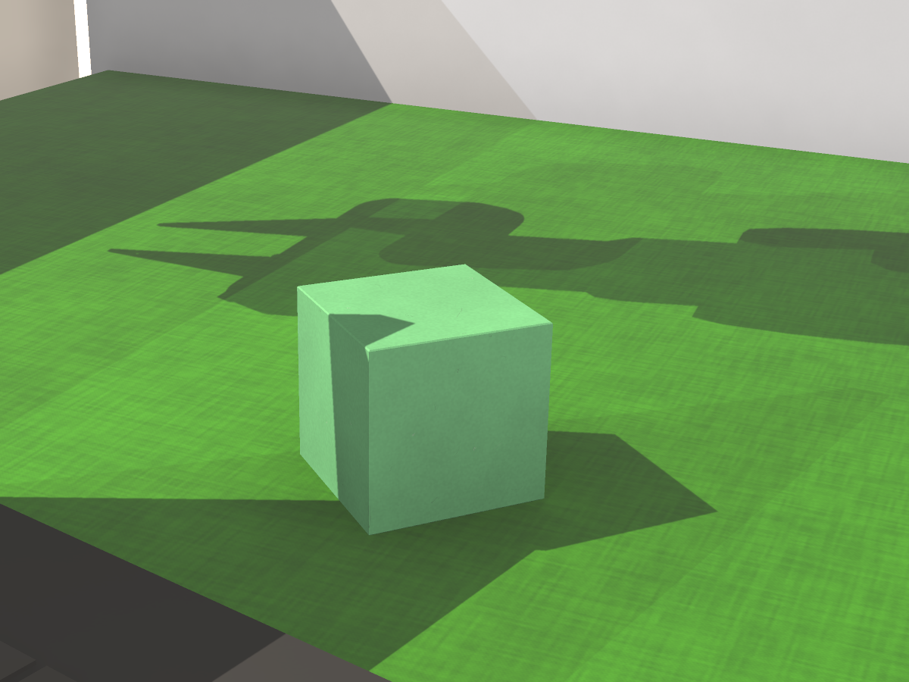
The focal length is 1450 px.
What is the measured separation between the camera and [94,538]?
33.6cm

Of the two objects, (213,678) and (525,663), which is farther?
(525,663)

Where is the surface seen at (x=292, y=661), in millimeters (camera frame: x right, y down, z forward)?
(-30, 60, 271)

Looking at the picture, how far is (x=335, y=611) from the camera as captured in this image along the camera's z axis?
12.18 inches

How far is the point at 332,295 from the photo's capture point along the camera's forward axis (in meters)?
0.36

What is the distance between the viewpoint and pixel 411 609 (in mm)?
311

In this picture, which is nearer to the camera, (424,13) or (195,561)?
(195,561)

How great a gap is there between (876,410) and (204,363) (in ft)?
0.65

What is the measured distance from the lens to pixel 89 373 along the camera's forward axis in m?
0.43

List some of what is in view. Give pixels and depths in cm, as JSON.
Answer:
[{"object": "cube", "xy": [423, 395], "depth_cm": 33.3}]

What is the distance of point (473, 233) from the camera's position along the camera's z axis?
56.4cm

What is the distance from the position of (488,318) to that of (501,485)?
0.135ft

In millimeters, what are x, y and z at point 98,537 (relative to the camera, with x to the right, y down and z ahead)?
(-82, 45, 336)

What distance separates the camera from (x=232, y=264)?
52.2 centimetres

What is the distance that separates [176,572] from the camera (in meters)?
0.32

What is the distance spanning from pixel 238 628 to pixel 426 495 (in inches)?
2.91

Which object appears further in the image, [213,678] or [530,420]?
[530,420]

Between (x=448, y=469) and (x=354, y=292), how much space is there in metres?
0.05
